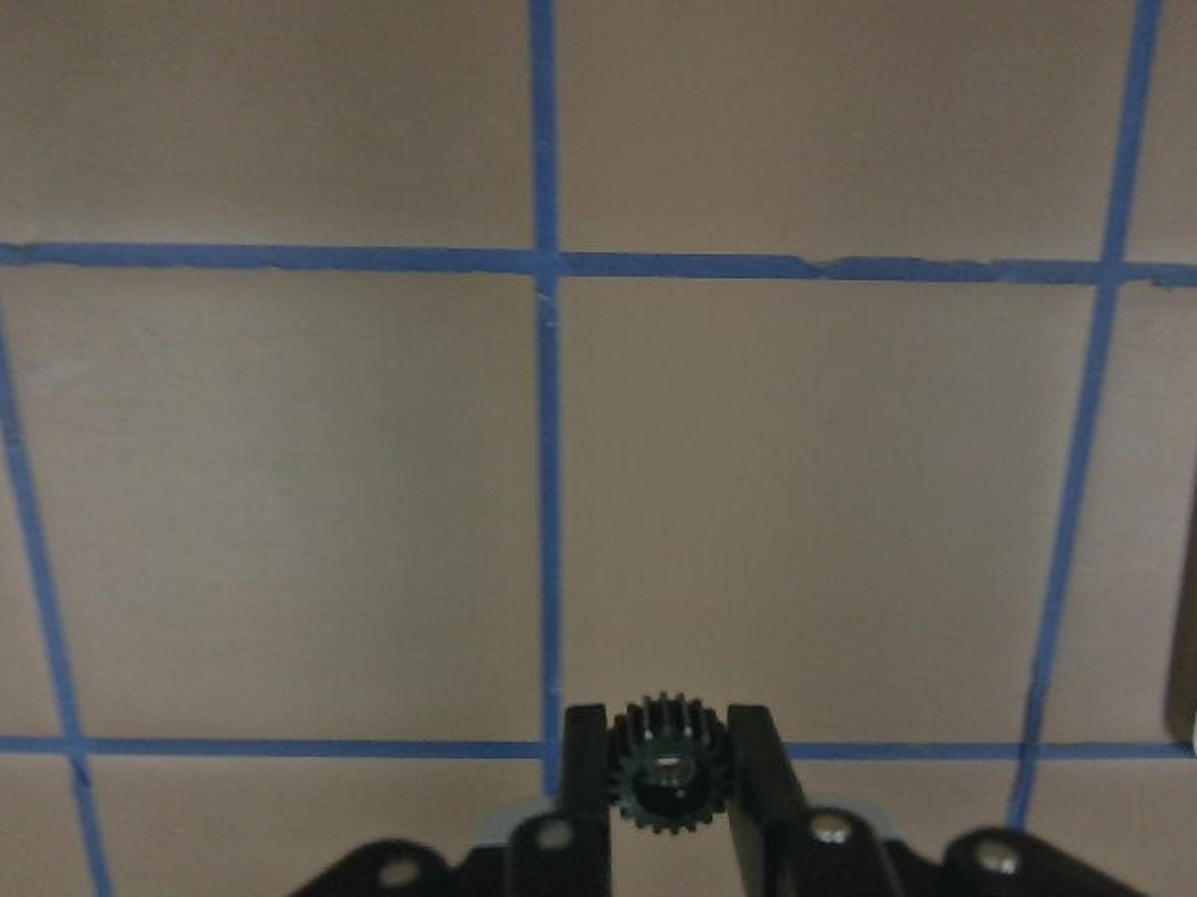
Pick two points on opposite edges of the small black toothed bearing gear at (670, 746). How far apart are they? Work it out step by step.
Actual size ≈ 2.1 cm
Endpoints: (670, 699), (670, 830)
Apparent size = 830 - 699 = 131 px
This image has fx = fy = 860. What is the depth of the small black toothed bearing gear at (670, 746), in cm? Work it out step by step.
Distance = focal length · actual size / apparent size = 860 · 2.1 / 131 = 13.8 cm
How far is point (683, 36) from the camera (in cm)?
34.0
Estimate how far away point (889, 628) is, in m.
0.420
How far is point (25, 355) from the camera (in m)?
0.374
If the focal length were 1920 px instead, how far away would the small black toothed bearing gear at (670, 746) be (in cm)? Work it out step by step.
Distance = focal length · actual size / apparent size = 1920 · 2.1 / 131 = 30.8 cm
